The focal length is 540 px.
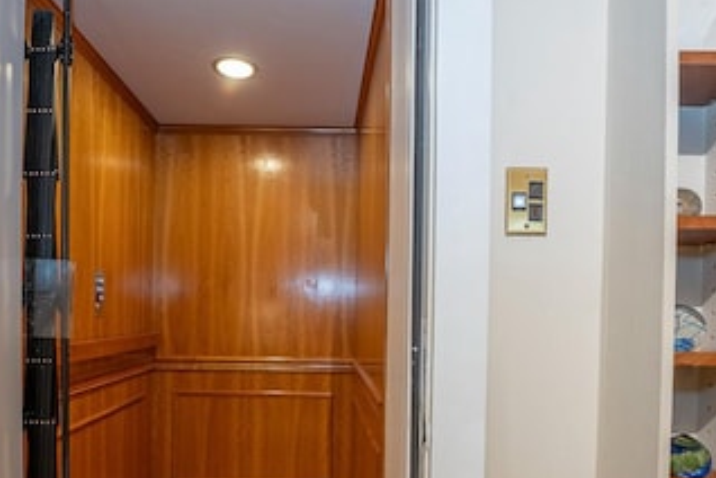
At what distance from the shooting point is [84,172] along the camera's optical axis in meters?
2.13

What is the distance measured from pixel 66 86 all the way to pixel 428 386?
53.9 inches

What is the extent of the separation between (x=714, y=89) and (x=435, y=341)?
655 millimetres

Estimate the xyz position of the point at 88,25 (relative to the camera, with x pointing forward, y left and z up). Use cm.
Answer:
(213, 103, 78)

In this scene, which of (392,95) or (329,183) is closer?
(392,95)

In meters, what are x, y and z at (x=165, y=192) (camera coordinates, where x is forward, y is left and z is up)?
(3.19, 1.15, 0.25)

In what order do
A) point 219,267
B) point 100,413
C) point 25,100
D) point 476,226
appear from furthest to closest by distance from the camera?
1. point 219,267
2. point 100,413
3. point 25,100
4. point 476,226

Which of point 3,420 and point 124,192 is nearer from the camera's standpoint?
point 3,420

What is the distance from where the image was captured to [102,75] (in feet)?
7.97

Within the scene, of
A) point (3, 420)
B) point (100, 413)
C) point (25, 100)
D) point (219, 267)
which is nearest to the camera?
point (3, 420)

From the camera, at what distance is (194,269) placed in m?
3.15

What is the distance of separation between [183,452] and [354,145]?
2.06m

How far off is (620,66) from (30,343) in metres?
1.54

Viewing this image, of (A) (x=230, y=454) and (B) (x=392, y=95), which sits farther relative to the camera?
(A) (x=230, y=454)

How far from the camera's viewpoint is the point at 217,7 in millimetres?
2022

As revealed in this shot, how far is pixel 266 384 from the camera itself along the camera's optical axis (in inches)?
121

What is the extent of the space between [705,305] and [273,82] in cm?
214

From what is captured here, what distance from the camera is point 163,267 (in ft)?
10.2

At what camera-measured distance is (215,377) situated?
307 centimetres

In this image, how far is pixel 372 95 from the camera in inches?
91.0

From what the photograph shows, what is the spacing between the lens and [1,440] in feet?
4.16

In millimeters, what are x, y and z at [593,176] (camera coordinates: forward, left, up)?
(1030, -415, 98)

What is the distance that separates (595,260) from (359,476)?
1.70 metres
